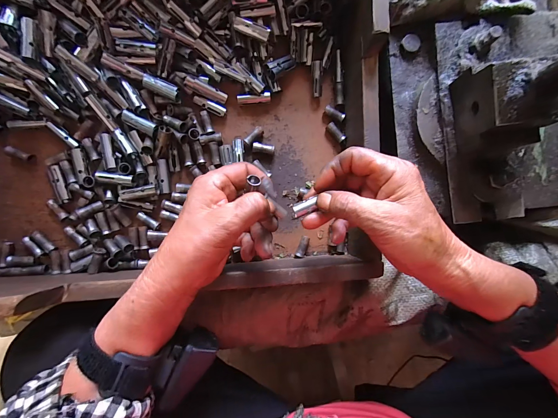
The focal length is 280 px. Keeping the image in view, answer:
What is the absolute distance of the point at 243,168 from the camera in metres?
0.244

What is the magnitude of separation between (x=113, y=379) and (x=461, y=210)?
34.1cm

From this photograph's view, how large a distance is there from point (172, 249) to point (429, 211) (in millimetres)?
188

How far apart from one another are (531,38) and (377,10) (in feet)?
0.619

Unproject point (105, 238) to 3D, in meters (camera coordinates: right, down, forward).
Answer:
(-0.185, 0.032, 0.299)

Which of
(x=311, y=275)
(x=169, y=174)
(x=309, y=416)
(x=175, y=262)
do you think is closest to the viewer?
(x=175, y=262)

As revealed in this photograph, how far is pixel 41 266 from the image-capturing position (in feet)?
0.964

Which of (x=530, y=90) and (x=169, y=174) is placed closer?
(x=530, y=90)

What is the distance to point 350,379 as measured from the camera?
2.067ft

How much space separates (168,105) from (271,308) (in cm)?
25.1

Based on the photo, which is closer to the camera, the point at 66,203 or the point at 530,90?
the point at 530,90

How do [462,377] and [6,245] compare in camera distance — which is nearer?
[6,245]

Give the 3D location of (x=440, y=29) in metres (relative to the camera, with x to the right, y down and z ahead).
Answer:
(0.162, -0.180, 0.282)

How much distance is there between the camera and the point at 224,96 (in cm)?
30.5

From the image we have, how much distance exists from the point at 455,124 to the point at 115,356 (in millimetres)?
358

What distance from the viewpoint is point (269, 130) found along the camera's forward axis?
32.5cm

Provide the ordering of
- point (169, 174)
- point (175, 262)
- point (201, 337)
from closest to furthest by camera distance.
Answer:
point (175, 262) < point (201, 337) < point (169, 174)

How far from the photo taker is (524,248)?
331 millimetres

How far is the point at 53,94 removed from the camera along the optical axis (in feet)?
0.916

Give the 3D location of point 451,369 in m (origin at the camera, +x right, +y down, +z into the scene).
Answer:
(0.230, 0.215, 0.376)

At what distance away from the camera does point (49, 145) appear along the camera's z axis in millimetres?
300

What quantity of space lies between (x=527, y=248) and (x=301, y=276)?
276 millimetres

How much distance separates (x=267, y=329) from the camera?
32.9cm
